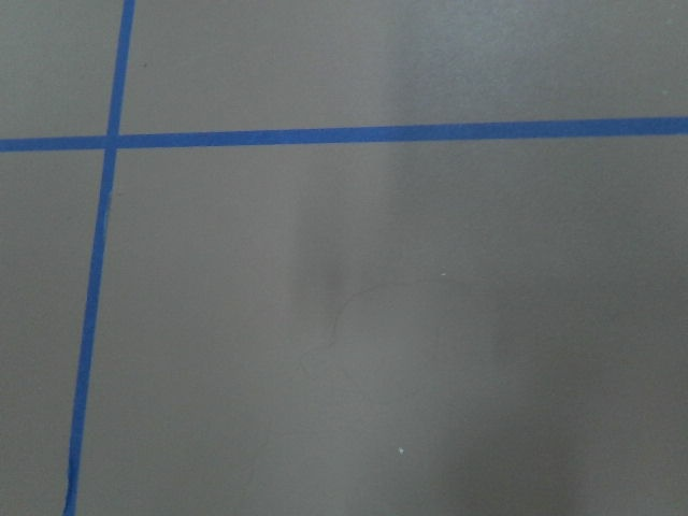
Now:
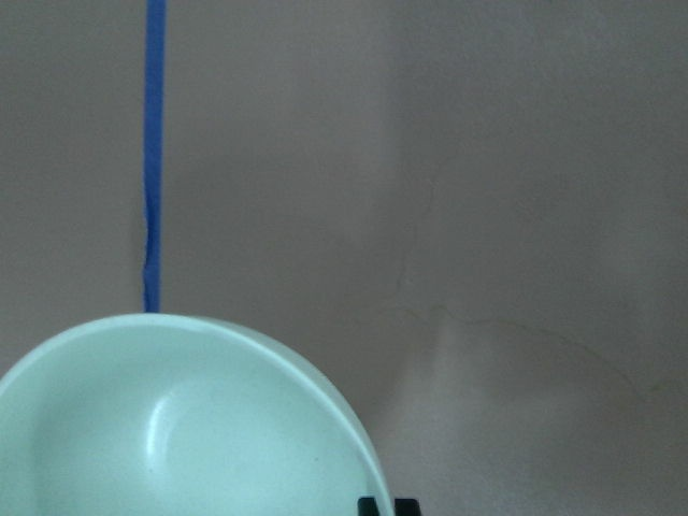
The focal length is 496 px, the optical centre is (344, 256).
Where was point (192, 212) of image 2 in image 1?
[104, 475]
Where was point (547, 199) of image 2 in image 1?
[322, 477]
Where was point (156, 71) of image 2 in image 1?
[87, 378]
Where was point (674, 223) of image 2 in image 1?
[392, 495]
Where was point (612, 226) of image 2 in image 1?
[359, 496]
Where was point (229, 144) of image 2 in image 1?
[131, 430]
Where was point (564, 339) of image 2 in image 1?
out of view
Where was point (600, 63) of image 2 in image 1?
[345, 396]
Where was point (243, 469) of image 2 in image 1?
out of view
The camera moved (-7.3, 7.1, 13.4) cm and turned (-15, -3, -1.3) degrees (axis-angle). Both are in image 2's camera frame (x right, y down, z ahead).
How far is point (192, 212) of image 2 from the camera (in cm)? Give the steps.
Same point in image 1: (104, 475)
Lens distortion: small
Corrected for the turn = (104, 475) rotated by (15, 3, 1.3) degrees = (148, 325)
Parallax in y = 325 - 212 = 113 px
Pixels from centre = 325 - 256 = 69 px
Depth = (focal length * move down - pixels from centre * move ahead) / parallax = (496 * 7.1 - 69 * 13.4) / 113 = (3521.6 - 924.6) / 113 = 2597 / 113 = 23.0 cm
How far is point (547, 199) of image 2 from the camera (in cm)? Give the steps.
Same point in image 1: (322, 477)
Lens distortion: small
Corrected for the turn = (322, 477) rotated by (15, 3, 1.3) degrees = (346, 334)
Parallax in x = 346 - 547 = -201 px
Pixels from centre = 346 - 344 = 2 px
Depth = (focal length * move right - pixels from centre * move ahead) / parallax = (496 * (-7.3) - 2 * 13.4) / (-201) = (-3620.8 - 26.8) / (-201) = -3647.6 / (-201) = 18.1 cm
